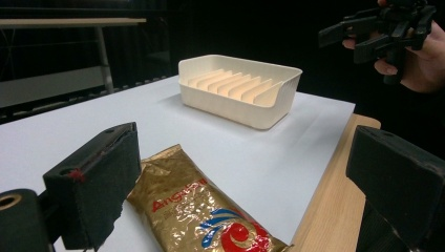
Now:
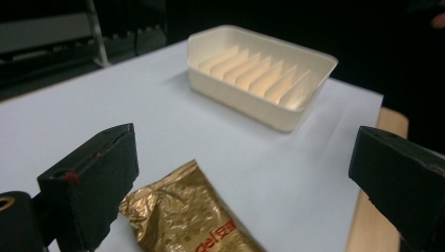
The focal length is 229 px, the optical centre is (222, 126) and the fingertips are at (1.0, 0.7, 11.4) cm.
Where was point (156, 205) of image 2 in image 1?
[143, 172]
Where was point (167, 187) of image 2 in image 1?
[154, 161]
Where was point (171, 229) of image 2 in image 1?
[153, 185]
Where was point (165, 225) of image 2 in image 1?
[149, 183]
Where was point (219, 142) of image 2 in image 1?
[204, 138]
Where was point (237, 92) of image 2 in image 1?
[219, 98]
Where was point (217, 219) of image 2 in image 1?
[192, 178]
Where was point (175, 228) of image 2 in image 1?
[157, 184]
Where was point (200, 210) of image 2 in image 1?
[179, 173]
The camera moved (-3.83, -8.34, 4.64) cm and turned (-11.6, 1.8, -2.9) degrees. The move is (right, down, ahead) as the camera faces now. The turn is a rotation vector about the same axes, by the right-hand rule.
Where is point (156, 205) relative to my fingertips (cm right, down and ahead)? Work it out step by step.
Match in image 1: (143, 172)
Lens distortion: small
Without the rotation = (143, 172) rotated by (11.6, -1.8, 2.9) degrees = (135, 121)
Parallax in y = 121 − 205 = -84 px
Pixels from centre = 121 − 126 = -5 px
Depth = (focal length × move down − pixels from centre × move ahead) ÷ parallax = (229 × (-8.34) − (-5) × 4.64) ÷ (-84) = (-1909.86 − (-23.2)) ÷ (-84) = -1886.66 ÷ (-84) = 22.5 cm
Right of the camera ≈ -6.6 cm
Down from the camera ≈ 7.9 cm
From the fingertips = (right, down, depth) − fingertips = (-6.6, 7.9, 22.5) − (1.0, 0.7, 11.4) = (-7.6, 7.2, 11.1) cm
Would closing now pinch that exact spot? no
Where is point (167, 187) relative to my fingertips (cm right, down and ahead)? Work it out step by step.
Match in image 1: (154, 161)
Lens distortion: small
Without the rotation = (154, 161) rotated by (11.6, -1.8, 2.9) degrees = (146, 111)
Parallax in y = 111 − 187 = -76 px
Pixels from centre = 111 − 126 = -15 px
Depth = (focal length × move down − pixels from centre × move ahead) ÷ parallax = (229 × (-8.34) − (-15) × 4.64) ÷ (-76) = (-1909.86 − (-69.6)) ÷ (-76) = -1840.26 ÷ (-76) = 24.2 cm
Right of the camera = (x − centre x) × depth ÷ focal length = (167 − 222) × 24.2 ÷ 229 = -5.8 cm
Down from the camera = (y − centre y) × depth ÷ focal length = (187 − 126) × 24.2 ÷ 229 = 6.4 cm
From the fingertips = (right, down, depth) − fingertips = (-5.8, 6.4, 24.2) − (1.0, 0.7, 11.4) = (-6.8, 5.7, 12.8) cm
Would closing now pinch that exact spot? no
